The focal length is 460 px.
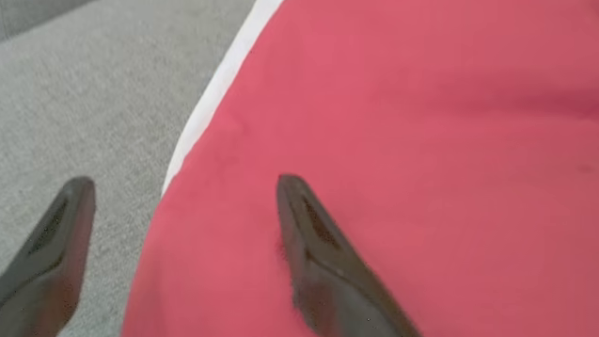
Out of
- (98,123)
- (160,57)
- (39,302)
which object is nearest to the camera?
(39,302)

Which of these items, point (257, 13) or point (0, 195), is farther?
point (257, 13)

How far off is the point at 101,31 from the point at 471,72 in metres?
0.158

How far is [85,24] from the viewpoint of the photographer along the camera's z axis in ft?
0.688

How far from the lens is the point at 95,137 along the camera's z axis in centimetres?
16.6

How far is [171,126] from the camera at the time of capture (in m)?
0.173

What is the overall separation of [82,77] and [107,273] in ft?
0.309

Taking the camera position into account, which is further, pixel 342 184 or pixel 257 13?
pixel 257 13

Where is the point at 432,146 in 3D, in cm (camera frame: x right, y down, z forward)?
(3.9, -0.7, 15.4)

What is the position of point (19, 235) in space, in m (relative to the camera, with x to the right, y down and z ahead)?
(-0.094, 0.024, 0.140)

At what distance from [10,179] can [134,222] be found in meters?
0.053

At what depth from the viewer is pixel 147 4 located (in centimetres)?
22.0

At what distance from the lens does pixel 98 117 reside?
17.2cm

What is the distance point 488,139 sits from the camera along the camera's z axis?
0.157 metres

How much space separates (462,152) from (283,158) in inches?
2.09

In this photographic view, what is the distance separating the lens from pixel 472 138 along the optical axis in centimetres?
15.7

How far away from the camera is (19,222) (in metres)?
0.142

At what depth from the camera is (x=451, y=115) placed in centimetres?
16.2

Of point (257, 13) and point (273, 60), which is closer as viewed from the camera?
point (273, 60)

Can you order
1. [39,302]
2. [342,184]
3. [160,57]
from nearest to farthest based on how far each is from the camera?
[39,302], [342,184], [160,57]

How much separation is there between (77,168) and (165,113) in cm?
4.1

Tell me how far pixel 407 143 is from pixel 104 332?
109 millimetres

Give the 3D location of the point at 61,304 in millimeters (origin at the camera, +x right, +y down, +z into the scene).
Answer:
(-43, 25, 77)
